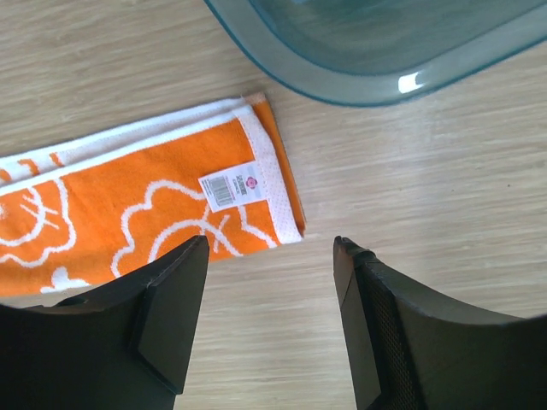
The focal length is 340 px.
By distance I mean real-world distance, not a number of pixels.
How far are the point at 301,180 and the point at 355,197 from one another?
0.045 m

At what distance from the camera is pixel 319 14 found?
211 millimetres

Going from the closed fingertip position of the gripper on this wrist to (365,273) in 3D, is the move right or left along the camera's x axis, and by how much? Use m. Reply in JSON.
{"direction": "right", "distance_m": 0.030}

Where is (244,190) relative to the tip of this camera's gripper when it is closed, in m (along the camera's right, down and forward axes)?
(-0.020, -0.029, 0.111)

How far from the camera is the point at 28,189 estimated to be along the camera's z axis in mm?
285

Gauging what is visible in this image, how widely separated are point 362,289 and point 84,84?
0.248m

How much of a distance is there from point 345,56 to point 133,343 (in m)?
0.211

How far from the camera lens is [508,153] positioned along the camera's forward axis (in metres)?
0.238

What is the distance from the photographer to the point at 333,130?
0.797ft

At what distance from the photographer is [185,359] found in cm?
11.5

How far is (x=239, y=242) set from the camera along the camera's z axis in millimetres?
275

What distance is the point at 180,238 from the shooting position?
11.20 inches

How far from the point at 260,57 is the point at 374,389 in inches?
5.89

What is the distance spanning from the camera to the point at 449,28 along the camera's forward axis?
0.208 m

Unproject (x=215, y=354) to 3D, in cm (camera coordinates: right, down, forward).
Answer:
(-6.3, 16.0, 35.7)

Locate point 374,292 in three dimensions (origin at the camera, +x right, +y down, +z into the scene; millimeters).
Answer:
(27, 24, 91)

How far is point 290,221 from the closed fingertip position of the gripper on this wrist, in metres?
0.102

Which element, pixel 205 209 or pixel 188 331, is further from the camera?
pixel 205 209

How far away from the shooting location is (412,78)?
0.163 m

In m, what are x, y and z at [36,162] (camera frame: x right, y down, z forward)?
(-0.199, -0.035, 0.276)

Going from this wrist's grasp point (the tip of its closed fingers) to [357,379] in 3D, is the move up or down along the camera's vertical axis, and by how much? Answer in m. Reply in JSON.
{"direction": "down", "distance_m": 0.040}

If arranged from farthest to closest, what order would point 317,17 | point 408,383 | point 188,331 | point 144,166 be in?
point 144,166 > point 317,17 > point 188,331 > point 408,383

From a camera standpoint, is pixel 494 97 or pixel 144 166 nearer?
pixel 494 97

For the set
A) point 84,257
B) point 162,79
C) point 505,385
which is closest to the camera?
point 505,385

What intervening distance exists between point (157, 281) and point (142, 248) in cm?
21.8

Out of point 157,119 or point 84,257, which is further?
point 84,257

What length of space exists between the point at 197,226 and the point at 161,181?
0.047 metres
